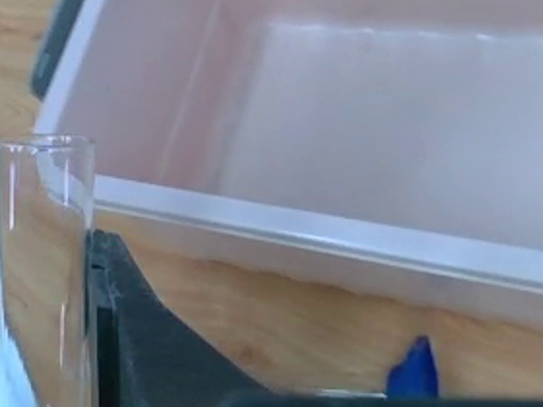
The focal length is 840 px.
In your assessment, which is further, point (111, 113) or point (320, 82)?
point (320, 82)

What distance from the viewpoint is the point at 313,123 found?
0.506m

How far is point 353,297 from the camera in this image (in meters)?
0.462

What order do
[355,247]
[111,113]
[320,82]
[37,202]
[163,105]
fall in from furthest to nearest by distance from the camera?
[320,82] > [163,105] > [111,113] > [355,247] > [37,202]

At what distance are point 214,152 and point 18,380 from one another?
37.7 centimetres

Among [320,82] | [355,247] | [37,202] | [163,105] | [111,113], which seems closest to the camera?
[37,202]

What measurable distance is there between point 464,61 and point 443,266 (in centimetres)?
22.3

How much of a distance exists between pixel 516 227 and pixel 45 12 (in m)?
0.352

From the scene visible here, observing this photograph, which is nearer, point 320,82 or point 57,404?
point 57,404

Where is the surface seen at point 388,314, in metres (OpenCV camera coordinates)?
(0.056, 0.056, 0.454)

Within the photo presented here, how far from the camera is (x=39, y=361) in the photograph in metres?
0.138

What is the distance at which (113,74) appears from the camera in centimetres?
40.9

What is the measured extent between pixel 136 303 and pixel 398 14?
1.405 ft

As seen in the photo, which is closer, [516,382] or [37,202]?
[37,202]

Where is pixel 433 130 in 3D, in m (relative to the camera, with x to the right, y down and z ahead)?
(0.085, -0.041, 0.488)

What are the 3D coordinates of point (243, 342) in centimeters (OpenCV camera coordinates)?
(-1.7, 7.5, 46.5)

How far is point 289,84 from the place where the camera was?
521 millimetres

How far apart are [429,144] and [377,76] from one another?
5.4 cm

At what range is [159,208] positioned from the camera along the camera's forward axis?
339 mm

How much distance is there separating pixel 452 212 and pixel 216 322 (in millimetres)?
137

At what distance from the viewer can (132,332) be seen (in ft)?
0.320

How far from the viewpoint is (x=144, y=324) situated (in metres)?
0.100

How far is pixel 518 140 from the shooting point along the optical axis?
0.475 metres
